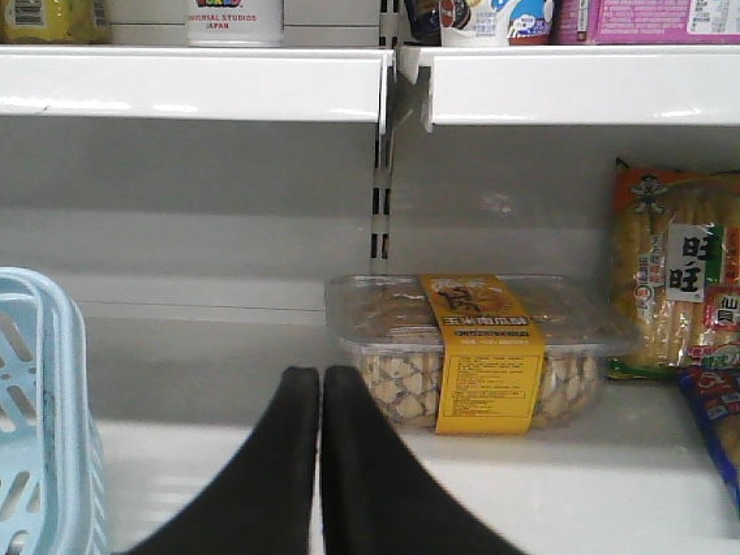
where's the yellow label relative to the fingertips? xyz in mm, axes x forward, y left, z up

[350, -125, -38]

